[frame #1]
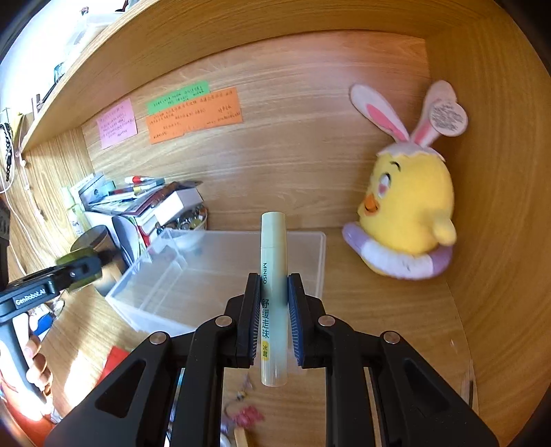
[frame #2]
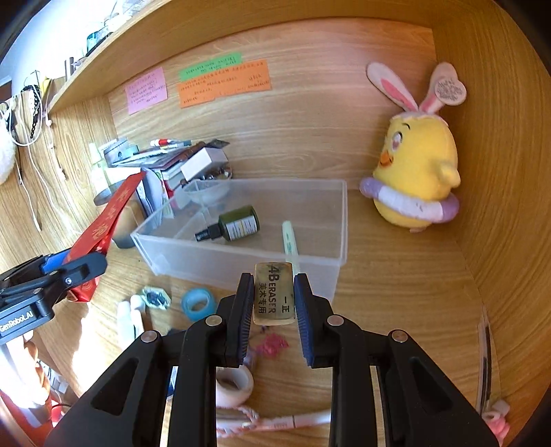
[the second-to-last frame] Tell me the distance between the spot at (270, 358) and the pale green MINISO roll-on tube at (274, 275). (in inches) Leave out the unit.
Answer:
1.9
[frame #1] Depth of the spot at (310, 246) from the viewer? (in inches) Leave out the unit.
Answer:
10.8
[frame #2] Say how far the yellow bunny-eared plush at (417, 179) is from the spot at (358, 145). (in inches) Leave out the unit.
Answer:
6.6
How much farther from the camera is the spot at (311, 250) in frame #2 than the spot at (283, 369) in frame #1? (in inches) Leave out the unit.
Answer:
6.9
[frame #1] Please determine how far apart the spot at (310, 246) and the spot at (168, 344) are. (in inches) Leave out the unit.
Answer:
9.1
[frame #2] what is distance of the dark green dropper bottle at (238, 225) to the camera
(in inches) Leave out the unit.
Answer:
11.7
